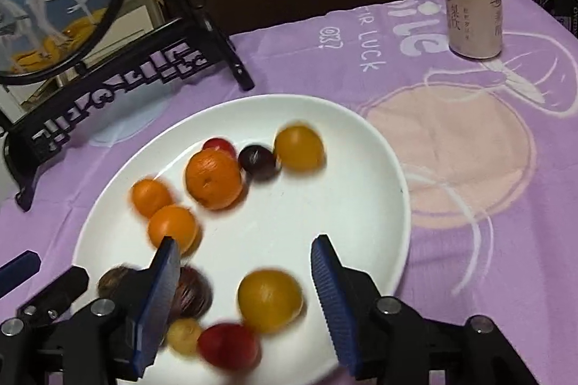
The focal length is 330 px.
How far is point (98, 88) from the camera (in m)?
0.41
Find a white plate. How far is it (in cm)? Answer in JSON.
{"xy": [357, 201], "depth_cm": 21.1}
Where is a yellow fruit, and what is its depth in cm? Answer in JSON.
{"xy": [268, 295], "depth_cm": 15.9}
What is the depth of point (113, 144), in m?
0.43
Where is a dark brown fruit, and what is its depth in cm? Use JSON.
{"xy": [259, 162], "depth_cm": 24.4}
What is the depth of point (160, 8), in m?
1.03
